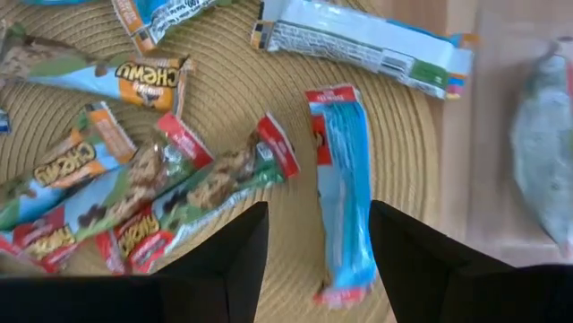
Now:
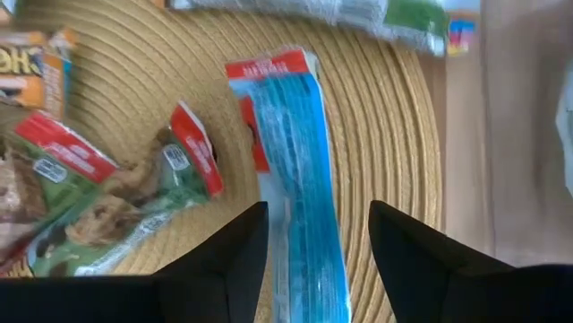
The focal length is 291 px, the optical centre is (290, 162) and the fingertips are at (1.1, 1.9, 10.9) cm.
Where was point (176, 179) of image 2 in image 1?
[265, 165]
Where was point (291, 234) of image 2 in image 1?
[345, 206]
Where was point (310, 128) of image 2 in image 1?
[359, 138]
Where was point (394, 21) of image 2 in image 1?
[415, 74]
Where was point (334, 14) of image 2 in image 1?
[377, 66]
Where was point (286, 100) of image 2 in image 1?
[345, 119]
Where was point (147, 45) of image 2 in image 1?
[242, 72]
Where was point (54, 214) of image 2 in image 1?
[171, 184]
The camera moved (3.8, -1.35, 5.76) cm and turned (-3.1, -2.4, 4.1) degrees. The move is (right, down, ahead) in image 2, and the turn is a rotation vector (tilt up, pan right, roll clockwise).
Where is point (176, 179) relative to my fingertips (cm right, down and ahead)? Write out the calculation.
Match in image 1: (265, 165)
Lens distortion: small
Corrected for the turn = (265, 165) rotated by (3.1, 2.4, -4.1) degrees = (277, 151)
Parallax in x = 277 - 176 = 101 px
Pixels from centre = 277 - 290 = -13 px
Depth = (focal length * move right - pixels from centre * move ahead) / parallax = (291 * 3.8 - (-13) * 5.76) / 101 = (1105.8 - (-74.88)) / 101 = 1180.68 / 101 = 11.7 cm
Right of the camera = (x - centre x) * depth / focal length = (176 - 290) * 11.7 / 291 = -4.6 cm
Down from the camera = (y - centre y) * depth / focal length = (179 - 162) * 11.7 / 291 = 0.7 cm
From the fingertips = (right, down, depth) - fingertips = (-4.6, 0.7, 11.7) - (1.1, 1.9, 10.9) = (-5.7, -1.2, 0.8) cm
Would the fingertips close on that exact spot? no
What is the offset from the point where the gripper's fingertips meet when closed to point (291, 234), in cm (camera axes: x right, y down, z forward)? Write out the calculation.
Match in image 1: (345, 206)
Lens distortion: small
Corrected for the turn = (345, 206) rotated by (3.1, 2.4, -4.1) degrees = (360, 186)
Parallax in x = 360 - 291 = 69 px
Pixels from centre = 360 - 290 = 70 px
Depth = (focal length * move right - pixels from centre * move ahead) / parallax = (291 * 3.8 - 70 * 5.76) / 69 = (1105.8 - 403.2) / 69 = 702.6 / 69 = 10.2 cm
Right of the camera = (x - centre x) * depth / focal length = (291 - 290) * 10.2 / 291 = 0.0 cm
Down from the camera = (y - centre y) * depth / focal length = (234 - 162) * 10.2 / 291 = 2.5 cm
From the fingertips = (right, down, depth) - fingertips = (0.0, 2.5, 10.2) - (1.1, 1.9, 10.9) = (-1.1, 0.6, -0.7) cm
Would the fingertips close on that exact spot? yes
